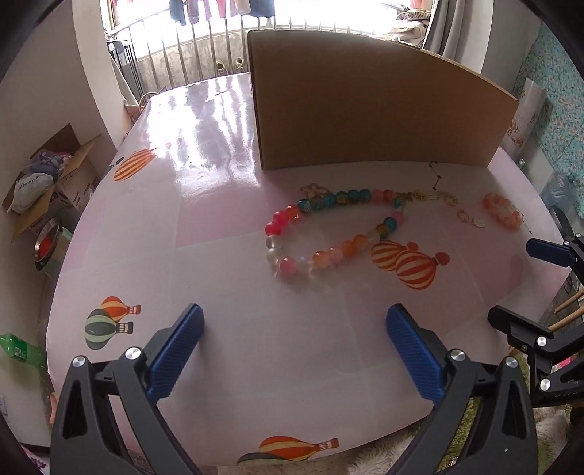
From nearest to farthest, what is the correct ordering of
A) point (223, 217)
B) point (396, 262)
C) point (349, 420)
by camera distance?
point (349, 420), point (396, 262), point (223, 217)

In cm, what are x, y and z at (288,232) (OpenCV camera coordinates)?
(-0.3, -0.9, 15.3)

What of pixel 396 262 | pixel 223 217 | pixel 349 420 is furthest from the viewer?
pixel 223 217

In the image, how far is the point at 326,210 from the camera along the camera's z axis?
0.16 m

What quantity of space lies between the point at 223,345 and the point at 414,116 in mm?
228

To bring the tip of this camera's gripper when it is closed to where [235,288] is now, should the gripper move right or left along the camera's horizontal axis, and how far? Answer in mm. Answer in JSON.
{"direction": "left", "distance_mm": 34}

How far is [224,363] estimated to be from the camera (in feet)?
0.35

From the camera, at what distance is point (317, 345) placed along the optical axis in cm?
11.4

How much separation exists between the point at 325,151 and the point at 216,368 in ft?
0.59

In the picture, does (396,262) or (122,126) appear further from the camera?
(122,126)

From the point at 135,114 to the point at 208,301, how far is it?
124.8 centimetres

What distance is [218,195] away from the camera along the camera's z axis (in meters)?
0.17

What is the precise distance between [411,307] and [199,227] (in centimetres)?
15.7

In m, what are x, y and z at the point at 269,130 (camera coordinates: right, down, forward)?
(-0.017, -0.087, 0.155)

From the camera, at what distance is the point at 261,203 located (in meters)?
0.17

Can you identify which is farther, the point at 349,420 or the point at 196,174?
the point at 196,174

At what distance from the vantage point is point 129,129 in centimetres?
80.0

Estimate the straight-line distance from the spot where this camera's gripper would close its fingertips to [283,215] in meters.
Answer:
0.06

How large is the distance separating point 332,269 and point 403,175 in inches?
5.01

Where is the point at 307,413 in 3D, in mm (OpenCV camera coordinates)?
(8, 87, 93)

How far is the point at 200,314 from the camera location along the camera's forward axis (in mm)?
114

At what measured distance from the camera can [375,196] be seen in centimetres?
16.9

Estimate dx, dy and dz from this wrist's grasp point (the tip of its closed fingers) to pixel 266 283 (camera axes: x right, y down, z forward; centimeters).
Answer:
(-1.5, -1.2, 0.3)

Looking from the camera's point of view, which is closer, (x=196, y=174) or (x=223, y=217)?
(x=223, y=217)

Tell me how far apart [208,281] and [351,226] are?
10.4 cm

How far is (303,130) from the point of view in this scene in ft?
0.53

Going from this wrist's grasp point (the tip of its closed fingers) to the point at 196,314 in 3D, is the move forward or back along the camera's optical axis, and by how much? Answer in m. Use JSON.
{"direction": "back", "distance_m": 0.022}
